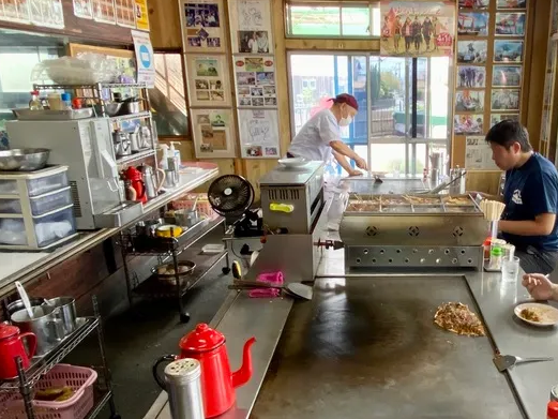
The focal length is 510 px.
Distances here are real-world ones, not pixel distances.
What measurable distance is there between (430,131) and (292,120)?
161 cm

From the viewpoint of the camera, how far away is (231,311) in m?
2.00

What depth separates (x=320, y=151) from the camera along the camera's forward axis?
16.4 feet

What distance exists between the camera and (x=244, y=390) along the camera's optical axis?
1.48 meters

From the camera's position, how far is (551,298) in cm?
178

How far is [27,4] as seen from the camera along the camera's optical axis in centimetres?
339

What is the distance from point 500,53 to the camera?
211 inches

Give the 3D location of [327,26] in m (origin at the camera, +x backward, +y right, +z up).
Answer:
(-5.71, 0.57, 2.01)

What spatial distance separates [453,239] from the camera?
2.13 m

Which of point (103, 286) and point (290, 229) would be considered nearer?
point (290, 229)

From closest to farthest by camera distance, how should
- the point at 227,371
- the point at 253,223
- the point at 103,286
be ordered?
1. the point at 227,371
2. the point at 253,223
3. the point at 103,286

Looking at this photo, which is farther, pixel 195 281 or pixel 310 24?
pixel 310 24

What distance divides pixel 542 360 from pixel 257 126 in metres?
4.98

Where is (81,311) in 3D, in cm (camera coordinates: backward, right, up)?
(-395, -130, -72)

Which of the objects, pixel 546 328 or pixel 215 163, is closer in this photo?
pixel 546 328

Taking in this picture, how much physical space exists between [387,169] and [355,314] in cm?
443

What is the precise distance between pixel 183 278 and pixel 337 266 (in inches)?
88.9

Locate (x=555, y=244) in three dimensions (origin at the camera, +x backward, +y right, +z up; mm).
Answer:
(-2750, 1634, -210)

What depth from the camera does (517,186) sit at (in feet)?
9.02

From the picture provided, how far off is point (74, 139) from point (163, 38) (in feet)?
10.6

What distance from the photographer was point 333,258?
8.19 ft

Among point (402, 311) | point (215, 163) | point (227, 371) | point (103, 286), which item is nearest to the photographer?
point (227, 371)

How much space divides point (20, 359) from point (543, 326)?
1992mm
